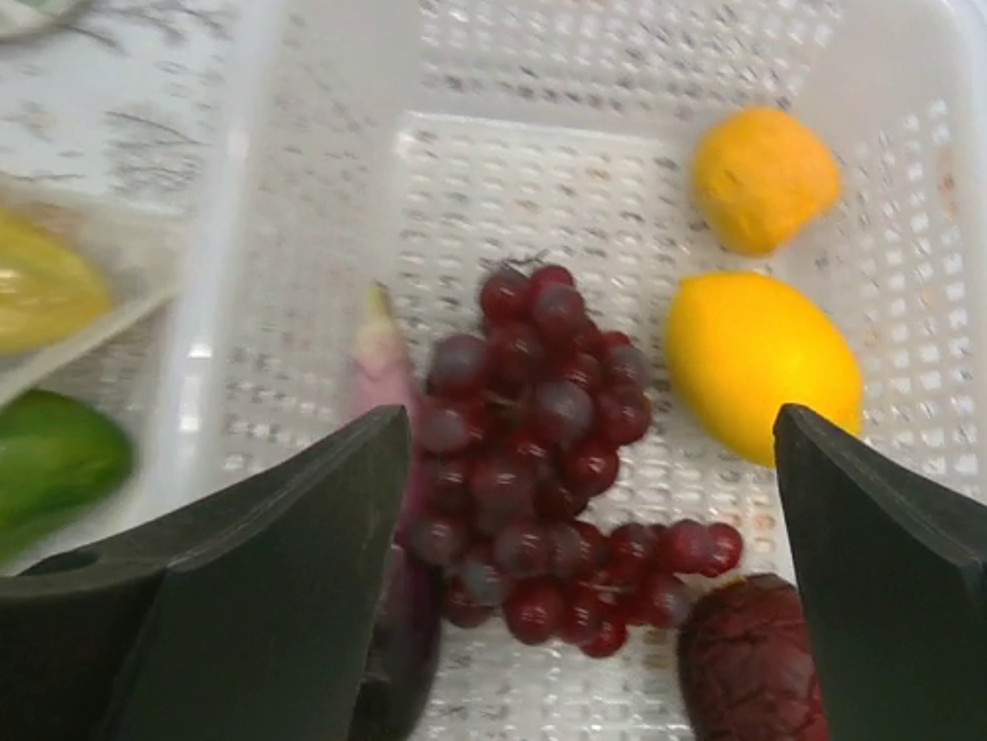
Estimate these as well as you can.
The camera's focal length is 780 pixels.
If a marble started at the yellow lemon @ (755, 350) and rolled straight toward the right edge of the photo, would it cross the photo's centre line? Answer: no
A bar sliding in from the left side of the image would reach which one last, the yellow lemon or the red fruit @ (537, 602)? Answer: the yellow lemon
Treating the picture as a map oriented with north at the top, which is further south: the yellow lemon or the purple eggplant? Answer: the purple eggplant
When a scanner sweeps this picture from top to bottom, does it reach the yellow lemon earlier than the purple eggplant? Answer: yes
